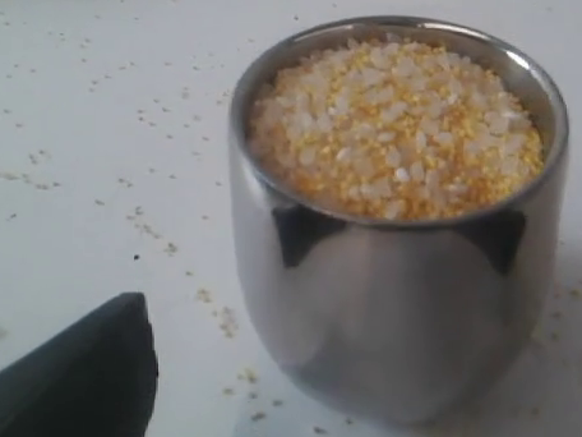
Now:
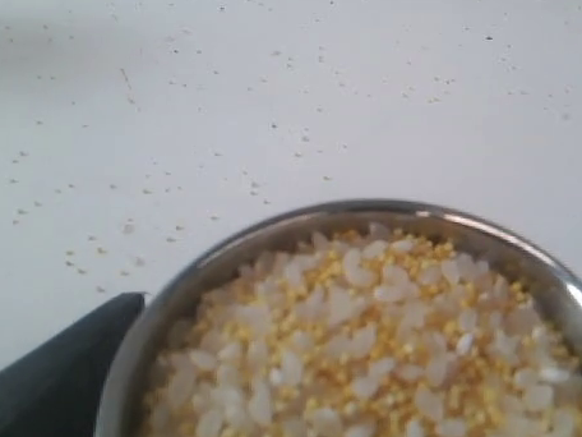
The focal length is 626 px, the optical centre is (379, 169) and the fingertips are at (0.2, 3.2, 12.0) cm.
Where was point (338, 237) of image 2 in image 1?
[366, 41]
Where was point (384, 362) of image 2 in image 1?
[400, 104]
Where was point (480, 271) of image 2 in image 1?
[464, 62]
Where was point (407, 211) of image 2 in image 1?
[413, 25]
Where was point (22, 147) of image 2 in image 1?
[86, 35]
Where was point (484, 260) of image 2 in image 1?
[467, 56]
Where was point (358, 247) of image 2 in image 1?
[379, 47]
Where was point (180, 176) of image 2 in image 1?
[221, 57]
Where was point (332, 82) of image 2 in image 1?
out of view
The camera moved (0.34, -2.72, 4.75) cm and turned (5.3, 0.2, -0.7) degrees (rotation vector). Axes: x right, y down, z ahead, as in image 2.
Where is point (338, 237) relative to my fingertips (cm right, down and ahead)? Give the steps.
In image 1: (366, 41)
Lens distortion: small
Without the rotation = (366, 41) rotated by (-5.3, -0.2, 0.7) degrees = (365, 100)
Parallax in y = 100 - 237 = -137 px
Pixels from centre = 100 - 169 = -69 px
Depth = (focal length × move down - pixels from centre × move ahead) / parallax = (626 × (-2.72) - (-69) × 4.75) / (-137) = (-1702.72 - (-327.75)) / (-137) = -1374.97 / (-137) = 10.0 cm
Right of the camera = (x - centre x) × depth / focal length = (338 - 379) × 10.0 / 626 = -0.7 cm
Down from the camera = (y - centre y) × depth / focal length = (237 - 169) × 10.0 / 626 = 1.1 cm
From the fingertips = (right, down, depth) - fingertips = (-0.7, 1.1, 10.0) - (0.2, 3.2, 12.0) = (-0.9, -2.1, -2.0) cm
Between the fingers? no
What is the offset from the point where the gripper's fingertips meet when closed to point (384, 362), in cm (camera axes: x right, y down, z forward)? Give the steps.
In image 1: (400, 104)
Lens distortion: small
Without the rotation = (400, 104) rotated by (-5.3, -0.2, 0.7) degrees = (398, 162)
Parallax in y = 162 - 362 = -200 px
Pixels from centre = 162 - 169 = -7 px
Depth = (focal length × move down - pixels from centre × move ahead) / parallax = (626 × (-2.72) - (-7) × 4.75) / (-200) = (-1702.72 - (-33.25)) / (-200) = -1669.47 / (-200) = 8.3 cm
Right of the camera = (x - centre x) × depth / focal length = (384 - 379) × 8.3 / 626 = 0.1 cm
Down from the camera = (y - centre y) × depth / focal length = (362 - 169) × 8.3 / 626 = 2.6 cm
From the fingertips = (right, down, depth) - fingertips = (0.1, 2.6, 8.3) - (0.2, 3.2, 12.0) = (-0.1, -0.6, -3.7) cm
Between the fingers? no
